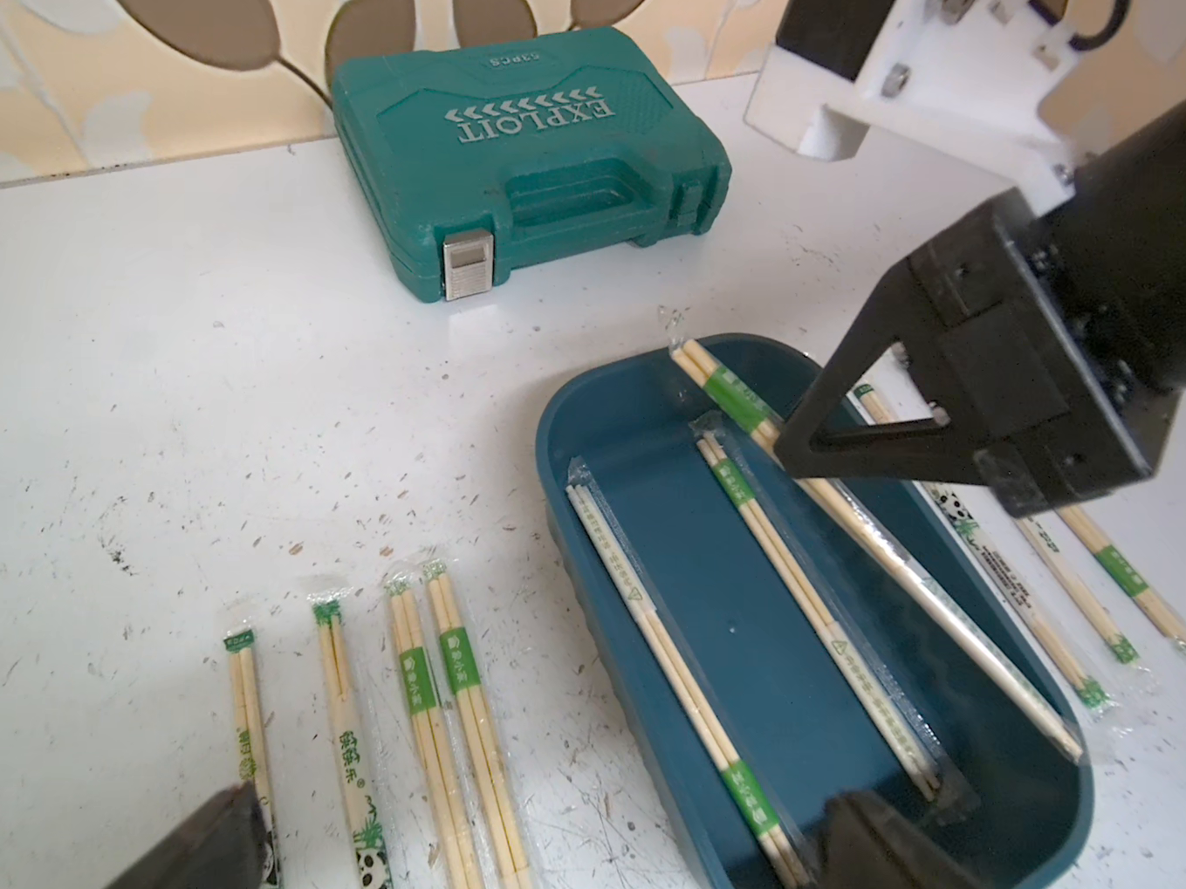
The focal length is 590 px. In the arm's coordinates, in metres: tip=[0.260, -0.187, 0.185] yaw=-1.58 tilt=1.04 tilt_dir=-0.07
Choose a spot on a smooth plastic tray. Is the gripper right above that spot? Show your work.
Smooth plastic tray: pixel (614, 417)
Where the gripper would land: (501, 862)
Error right in the picture ≈ 0.051 m
Error up in the picture ≈ 0.191 m
Picture right, in the arm's axes = (cos(yaw), sin(yaw)) = (cos(-1.58), sin(-1.58)) = (-0.009, -1.000)
Picture up, in the arm's axes = (-sin(yaw), cos(yaw)) = (1.000, -0.009)
Move = error right × picture right + error up × picture up = 0.051 × (-0.009, -1.000) + 0.191 × (1.000, -0.009) = (0.191, -0.053) m
Goal = tip + move = (0.260, -0.187) + (0.191, -0.053) = (0.451, -0.240) m
Distance to move = √(0.191² + (-0.053)²) = 0.198 m
Lined up (within 0.02 m)? 0.198 ≥ 0.02, so no
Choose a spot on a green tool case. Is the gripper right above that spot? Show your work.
Green tool case: pixel (527, 152)
Where the gripper would land: (501, 862)
Error right in the picture ≈ -0.001 m
Error up in the picture ≈ 0.375 m
Picture right, in the arm's axes = (cos(yaw), sin(yaw)) = (cos(-1.58), sin(-1.58)) = (-0.009, -1.000)
Picture up, in the arm's axes = (-sin(yaw), cos(yaw)) = (1.000, -0.009)
Move = error right × picture right + error up × picture up = -0.001 × (-0.009, -1.000) + 0.375 × (1.000, -0.009) = (0.375, -0.002) m
Goal = tip + move = (0.260, -0.187) + (0.375, -0.002) = (0.635, -0.189) m
Distance to move = √(0.375² + (-0.002)²) = 0.375 m
Lined up (within 0.02 m)? 0.375 ≥ 0.02, so no
